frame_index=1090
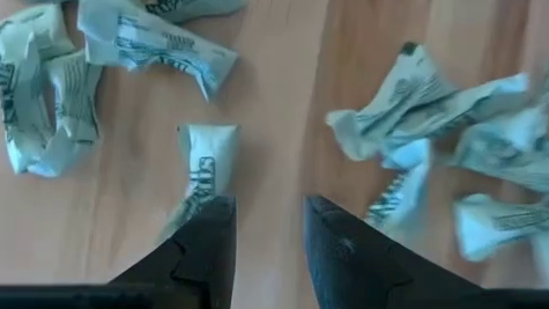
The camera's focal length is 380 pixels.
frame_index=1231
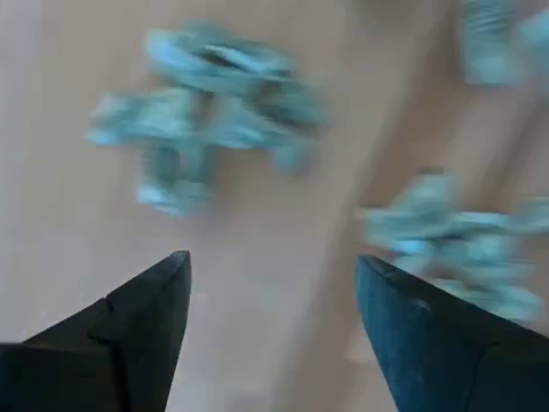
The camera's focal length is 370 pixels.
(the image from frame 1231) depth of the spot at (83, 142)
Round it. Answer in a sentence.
The camera depth at the spot at (83, 142) is 0.20 metres.
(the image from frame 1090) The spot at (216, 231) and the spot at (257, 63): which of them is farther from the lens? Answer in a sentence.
Comparing the spot at (257, 63) and the spot at (216, 231), the more distant object is the spot at (257, 63).
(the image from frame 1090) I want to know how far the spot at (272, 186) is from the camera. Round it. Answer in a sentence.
Seen from the camera, the spot at (272, 186) lies at a depth of 0.16 metres.
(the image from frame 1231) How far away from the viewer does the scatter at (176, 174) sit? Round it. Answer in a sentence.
The estimated depth of the scatter at (176, 174) from the camera is 0.20 metres.
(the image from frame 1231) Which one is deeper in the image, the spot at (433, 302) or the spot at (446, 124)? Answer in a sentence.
As for the spot at (446, 124) and the spot at (433, 302), the farther away is the spot at (446, 124).
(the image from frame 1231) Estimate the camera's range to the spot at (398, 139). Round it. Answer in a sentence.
From the lens, the spot at (398, 139) is about 0.22 metres away.
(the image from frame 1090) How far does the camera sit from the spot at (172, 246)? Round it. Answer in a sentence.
The camera is separated from the spot at (172, 246) by 0.07 metres.
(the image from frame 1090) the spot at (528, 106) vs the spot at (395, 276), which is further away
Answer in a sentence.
Of the spot at (528, 106) and the spot at (395, 276), the more remote from the camera is the spot at (528, 106).
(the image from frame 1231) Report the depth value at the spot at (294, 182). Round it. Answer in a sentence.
Looking through the camera, the spot at (294, 182) is about 0.22 metres away.
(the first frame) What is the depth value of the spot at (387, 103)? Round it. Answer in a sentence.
Seen from the camera, the spot at (387, 103) lies at a depth of 0.15 metres.
